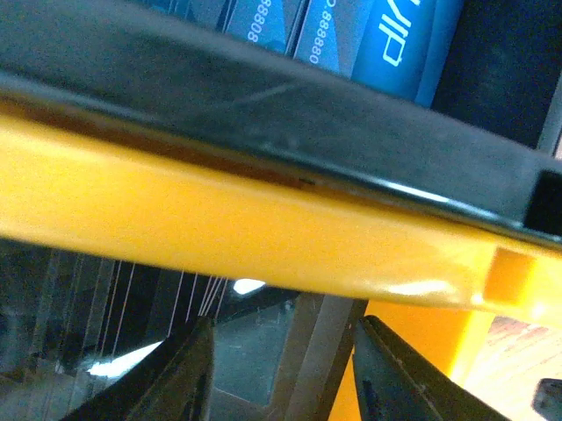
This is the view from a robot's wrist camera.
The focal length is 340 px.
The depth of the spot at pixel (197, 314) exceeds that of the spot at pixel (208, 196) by 6.8 cm.
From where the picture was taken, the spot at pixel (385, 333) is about 7.9 cm away.
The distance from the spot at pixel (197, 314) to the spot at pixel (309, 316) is 4.1 cm.
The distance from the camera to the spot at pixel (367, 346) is 8.5 cm.
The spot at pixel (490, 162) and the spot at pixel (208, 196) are 3.1 cm apart.
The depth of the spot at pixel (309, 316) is 12.3 cm.
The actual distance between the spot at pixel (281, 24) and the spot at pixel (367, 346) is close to 8.4 cm.
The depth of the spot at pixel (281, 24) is 8.6 cm.
